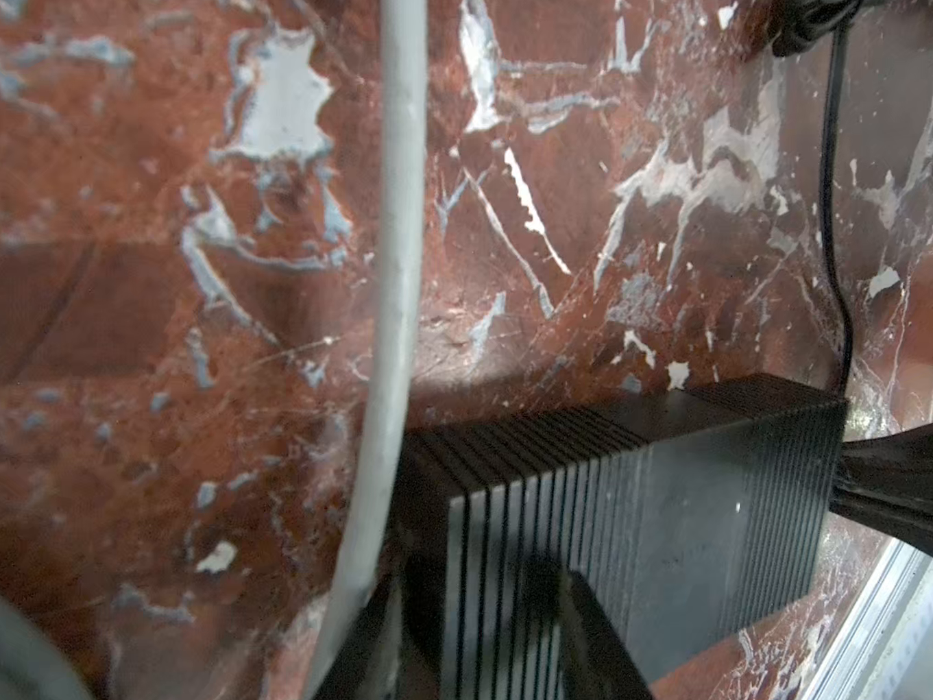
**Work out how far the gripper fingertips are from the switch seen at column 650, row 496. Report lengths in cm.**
4.3

